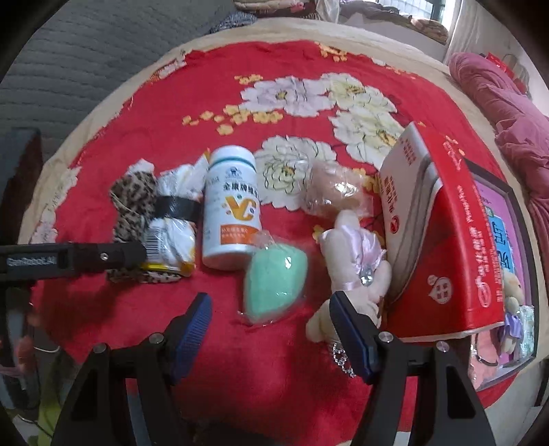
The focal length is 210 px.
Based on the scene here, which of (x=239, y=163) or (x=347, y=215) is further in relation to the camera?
(x=239, y=163)

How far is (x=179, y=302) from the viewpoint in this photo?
15.4 cm

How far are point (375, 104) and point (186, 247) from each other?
37.9 cm

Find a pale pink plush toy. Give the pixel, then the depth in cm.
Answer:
(353, 257), 13.5 cm

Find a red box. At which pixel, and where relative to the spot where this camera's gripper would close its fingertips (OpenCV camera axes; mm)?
(453,240), offset (111, -36, -35)

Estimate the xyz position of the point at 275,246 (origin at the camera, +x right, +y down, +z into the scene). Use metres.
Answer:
(0.002, 0.004, 0.143)

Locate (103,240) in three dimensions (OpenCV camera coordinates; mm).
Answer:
(-190, 1, 181)

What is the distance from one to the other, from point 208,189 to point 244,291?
9.1 cm

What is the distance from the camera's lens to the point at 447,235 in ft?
0.326

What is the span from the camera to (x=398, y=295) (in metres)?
0.139

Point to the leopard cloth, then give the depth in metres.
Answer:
[134,196], 0.150 metres

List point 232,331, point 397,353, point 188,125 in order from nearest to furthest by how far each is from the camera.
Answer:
point 397,353 → point 232,331 → point 188,125

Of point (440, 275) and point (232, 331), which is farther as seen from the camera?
point (232, 331)

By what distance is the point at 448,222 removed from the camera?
100 mm

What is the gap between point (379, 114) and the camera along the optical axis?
10.78 inches

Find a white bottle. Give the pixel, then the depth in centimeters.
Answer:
(233, 206), 15.7 centimeters

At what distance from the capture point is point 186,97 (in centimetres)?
30.5

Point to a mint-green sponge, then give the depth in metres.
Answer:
(275, 281), 0.129 metres

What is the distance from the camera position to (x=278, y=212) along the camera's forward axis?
7.62 inches

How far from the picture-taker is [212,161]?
182 millimetres

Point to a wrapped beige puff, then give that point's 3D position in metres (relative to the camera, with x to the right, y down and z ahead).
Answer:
[333,192], at (0.048, -0.037, 0.160)

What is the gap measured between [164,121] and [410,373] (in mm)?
401

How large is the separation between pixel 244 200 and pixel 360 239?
9.3 cm
